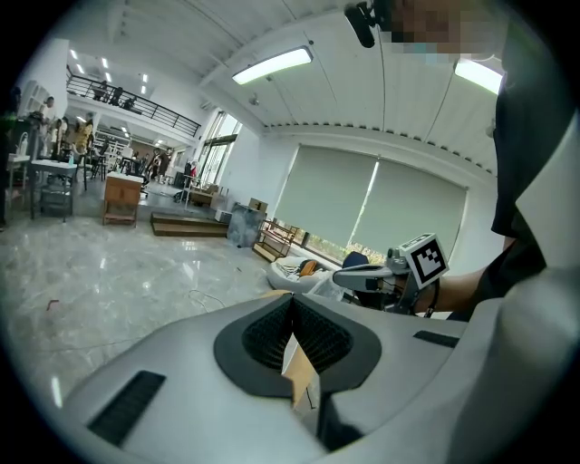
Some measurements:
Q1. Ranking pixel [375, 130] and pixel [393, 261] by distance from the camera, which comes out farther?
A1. Pixel [375, 130] is deeper.

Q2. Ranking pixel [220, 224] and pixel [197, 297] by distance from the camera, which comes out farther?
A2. Pixel [220, 224] is deeper.

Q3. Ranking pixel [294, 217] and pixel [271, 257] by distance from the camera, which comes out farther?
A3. Pixel [294, 217] is deeper.

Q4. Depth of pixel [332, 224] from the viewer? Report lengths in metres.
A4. It's about 2.6 m away.

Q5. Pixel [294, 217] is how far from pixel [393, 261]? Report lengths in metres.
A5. Somewhere around 2.8 m.

